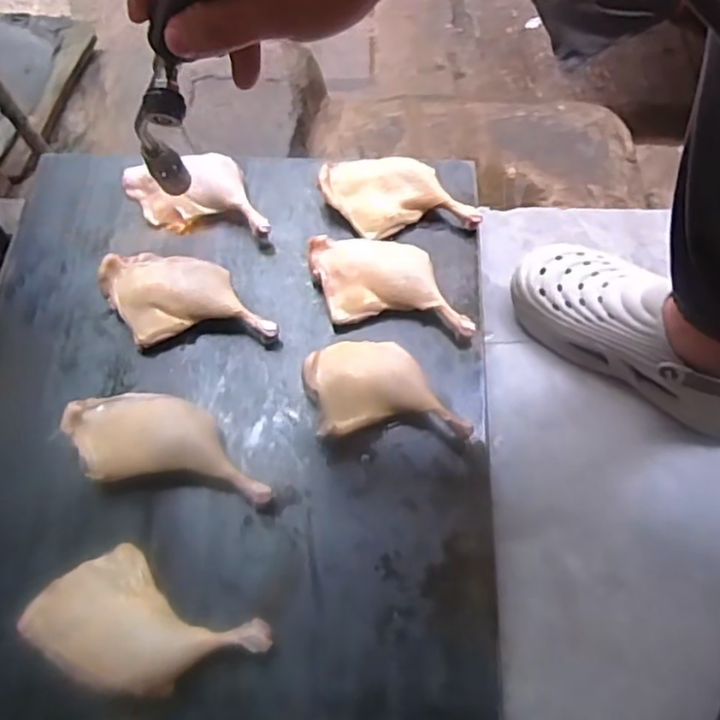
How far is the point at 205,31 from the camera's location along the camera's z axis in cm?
29.9

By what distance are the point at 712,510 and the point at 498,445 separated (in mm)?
201

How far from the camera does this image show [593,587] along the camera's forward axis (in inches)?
22.46

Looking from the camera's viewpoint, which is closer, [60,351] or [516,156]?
[60,351]

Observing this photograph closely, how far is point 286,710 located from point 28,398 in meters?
0.35

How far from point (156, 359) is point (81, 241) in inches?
6.86

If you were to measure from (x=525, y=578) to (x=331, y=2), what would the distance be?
0.49m

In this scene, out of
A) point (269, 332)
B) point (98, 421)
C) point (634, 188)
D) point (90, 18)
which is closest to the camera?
point (98, 421)

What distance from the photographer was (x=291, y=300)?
2.131ft

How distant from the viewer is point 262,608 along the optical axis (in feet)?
1.71

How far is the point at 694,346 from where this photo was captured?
56.1cm

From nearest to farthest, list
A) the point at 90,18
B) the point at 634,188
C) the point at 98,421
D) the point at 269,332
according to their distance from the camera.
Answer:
the point at 98,421 < the point at 269,332 < the point at 634,188 < the point at 90,18

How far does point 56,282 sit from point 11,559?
0.28m

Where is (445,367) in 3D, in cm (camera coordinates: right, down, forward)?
(8.4, 0.7, 63.1)

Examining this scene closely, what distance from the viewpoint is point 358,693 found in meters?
0.49

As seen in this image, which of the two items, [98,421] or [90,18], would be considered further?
[90,18]

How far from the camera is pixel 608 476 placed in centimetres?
61.6

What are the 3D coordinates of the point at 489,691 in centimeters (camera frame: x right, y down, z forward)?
(9.6, 24.5, 47.6)

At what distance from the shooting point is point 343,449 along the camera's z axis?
561 millimetres

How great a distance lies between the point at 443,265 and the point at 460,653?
36.7 cm

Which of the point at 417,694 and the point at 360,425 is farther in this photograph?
the point at 360,425

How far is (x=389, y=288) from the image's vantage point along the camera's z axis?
621mm

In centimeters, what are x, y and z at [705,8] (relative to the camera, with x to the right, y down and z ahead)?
(12.0, -12.2, 22.3)
